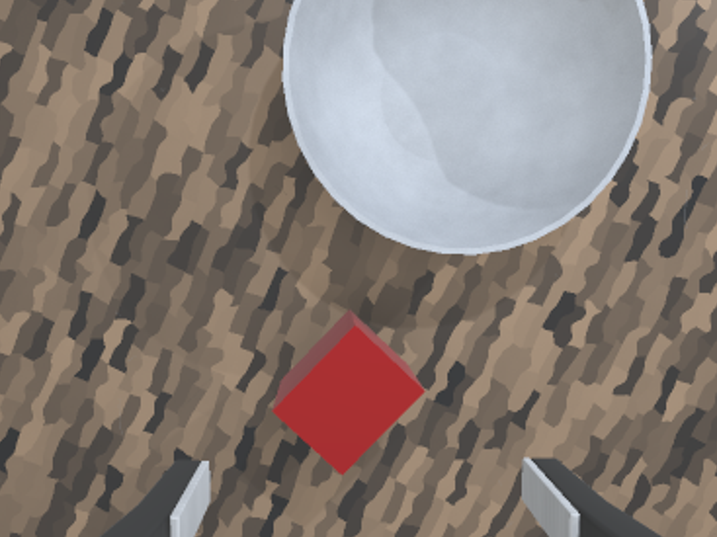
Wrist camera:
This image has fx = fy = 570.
(1) Please verify whether the lens is less than 70 centimeters from the bowl near 467,63.
Solution: Yes.
(2) Determine whether the spot at 313,202 or the block near 346,393 is closer to the camera.
Solution: The block near 346,393.
(3) The spot at 637,106 is less than 60 centimeters from camera, true?
Solution: Yes.
(4) Tell me the distance between the camera and the spot at 159,248. [centimeters]
Solution: 32.7 centimeters.
(5) how far away is the block near 346,393 from the bowl near 467,63
[centimeters]
Solution: 19.4 centimeters.
(6) Check whether the distance from the camera to the spot at 186,41 exceeds 13 centimeters.
Solution: Yes.
